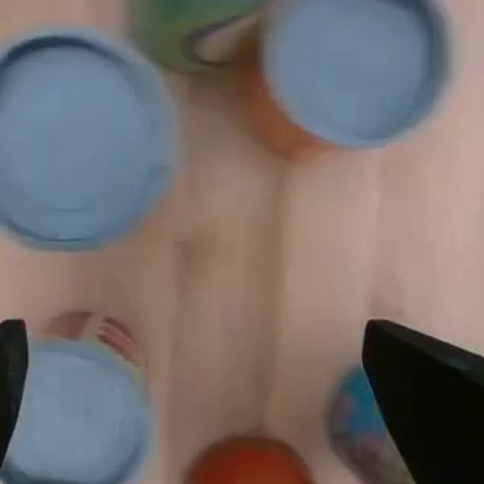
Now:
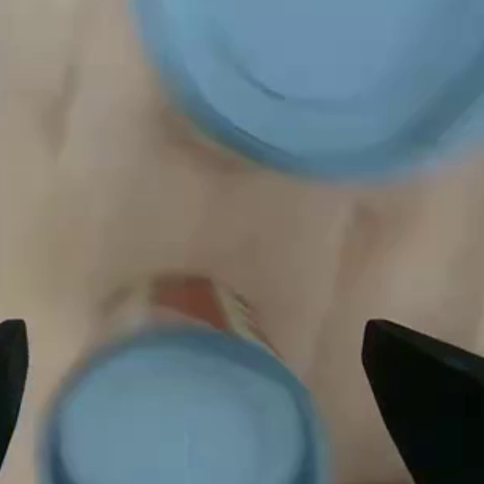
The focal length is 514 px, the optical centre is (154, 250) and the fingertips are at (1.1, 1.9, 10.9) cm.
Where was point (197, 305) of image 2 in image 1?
[69, 328]
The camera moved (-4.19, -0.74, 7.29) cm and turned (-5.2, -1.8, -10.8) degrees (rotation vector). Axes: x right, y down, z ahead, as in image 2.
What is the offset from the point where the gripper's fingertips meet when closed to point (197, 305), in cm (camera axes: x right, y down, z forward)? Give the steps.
In image 1: (69, 328)
Lens distortion: small
Corrected for the turn = (69, 328) rotated by (5.2, 1.8, 10.8) degrees = (77, 265)
Disparity in x = 77 - 197 = -120 px
Pixels from centre = 77 - 154 = -77 px
Depth = (focal length * move right - pixels from centre * move ahead) / disparity = (514 * (-4.19) - (-77) * 7.29) / (-120) = (-2153.66 - (-561.33)) / (-120) = -1592.33 / (-120) = 13.3 cm
Right of the camera = (x - centre x) * depth / focal length = (197 - 154) * 13.3 / 514 = 1.1 cm
Down from the camera = (y - centre y) * depth / focal length = (305 - 250) * 13.3 / 514 = 1.4 cm
Offset = (right, down, depth) - fingertips = (1.1, 1.4, 13.3) - (1.1, 1.9, 10.9) = (0.0, -0.5, 2.4) cm
If I closed now, would that point be between the fingertips? no
